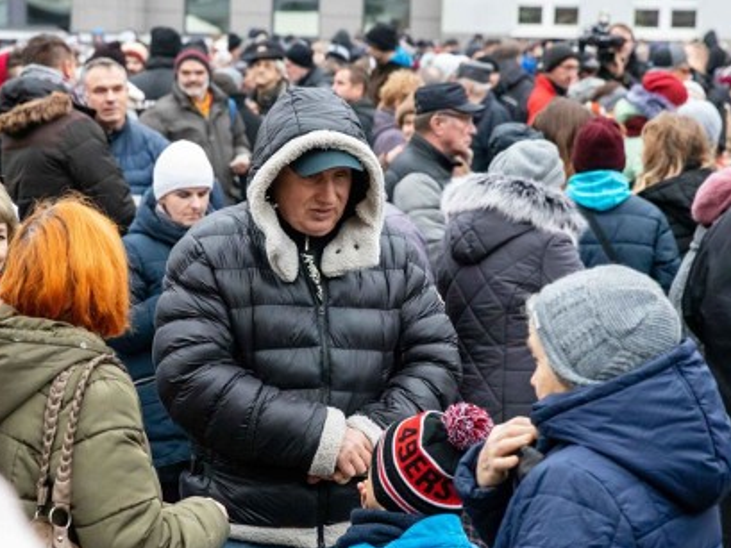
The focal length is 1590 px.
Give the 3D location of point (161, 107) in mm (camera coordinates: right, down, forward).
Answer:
(-1278, -1043, 9953)

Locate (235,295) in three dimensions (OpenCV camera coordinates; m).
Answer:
(-0.35, 0.06, 4.27)

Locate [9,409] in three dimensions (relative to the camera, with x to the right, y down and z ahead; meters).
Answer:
(-0.79, 0.30, 3.54)

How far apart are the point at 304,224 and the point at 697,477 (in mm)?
1645

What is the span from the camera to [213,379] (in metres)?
4.19

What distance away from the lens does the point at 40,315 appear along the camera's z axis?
363 centimetres

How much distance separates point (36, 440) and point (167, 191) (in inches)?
110

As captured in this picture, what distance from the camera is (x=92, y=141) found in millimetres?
7004

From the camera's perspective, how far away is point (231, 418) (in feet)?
13.7

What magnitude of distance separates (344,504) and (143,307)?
186 centimetres

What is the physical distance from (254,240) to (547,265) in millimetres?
1724

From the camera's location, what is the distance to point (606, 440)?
2.97 meters

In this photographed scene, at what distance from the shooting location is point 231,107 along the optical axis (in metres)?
10.5

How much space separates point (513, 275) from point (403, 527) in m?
2.24

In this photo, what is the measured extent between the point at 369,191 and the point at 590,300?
141cm

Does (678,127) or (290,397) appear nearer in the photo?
(290,397)

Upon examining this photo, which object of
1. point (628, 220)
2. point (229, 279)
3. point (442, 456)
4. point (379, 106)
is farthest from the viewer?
point (379, 106)

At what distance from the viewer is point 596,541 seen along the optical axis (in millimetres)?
2880

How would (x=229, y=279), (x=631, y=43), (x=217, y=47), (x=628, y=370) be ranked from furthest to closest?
(x=217, y=47) → (x=631, y=43) → (x=229, y=279) → (x=628, y=370)

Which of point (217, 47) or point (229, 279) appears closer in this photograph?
point (229, 279)

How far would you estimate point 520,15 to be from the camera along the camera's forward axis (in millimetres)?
34219

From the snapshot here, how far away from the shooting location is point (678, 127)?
792 centimetres

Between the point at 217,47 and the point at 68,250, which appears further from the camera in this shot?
the point at 217,47
